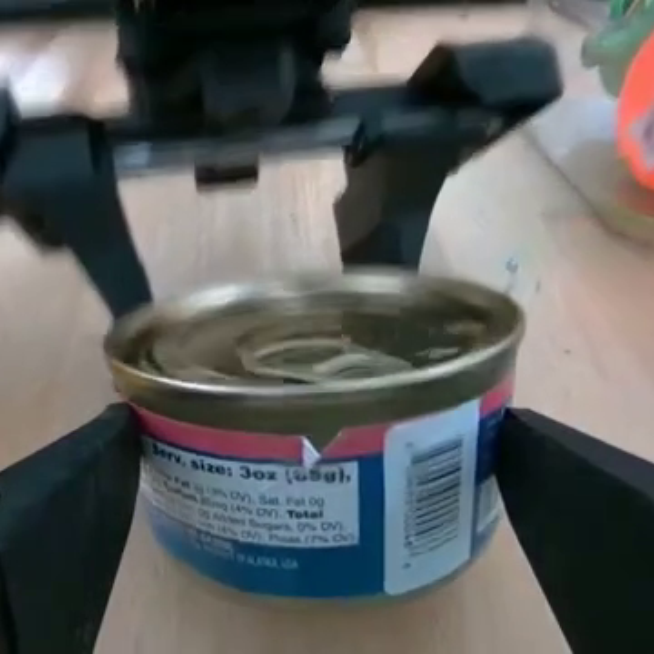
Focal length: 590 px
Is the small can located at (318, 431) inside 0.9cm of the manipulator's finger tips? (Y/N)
N.
